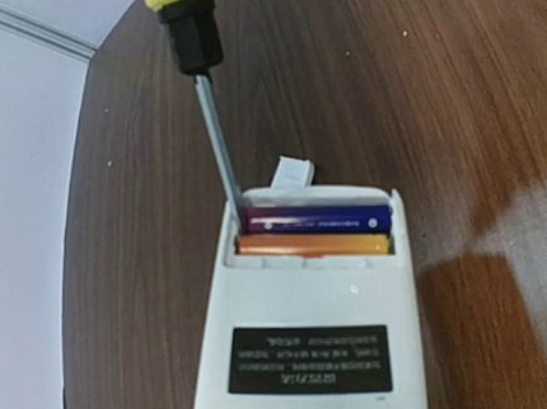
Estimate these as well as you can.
1. what is distance between the batteries @ (x=318, y=217) and the screwdriver @ (x=196, y=48)
A. 21.0 in B. 2.3 in C. 4.9 in D. 10.1 in
B
2. In the actual world, the surface at (x=155, y=280) is how far from the surface at (x=394, y=87)?
A. 6.8 in B. 14.9 in C. 10.0 in
C
3. Which one is less deep in the scene, the batteries @ (x=318, y=217) or the screwdriver @ (x=196, y=48)?
A. the batteries B. the screwdriver
B
4. Depth estimate for the surface at (x=302, y=233), please.
A. 21.8 in B. 8.1 in C. 4.9 in D. 13.3 in
C
5. Could you estimate how far the surface at (x=176, y=108) is from the camera?
A. 16.3 in B. 51.2 in C. 9.2 in D. 28.9 in
A
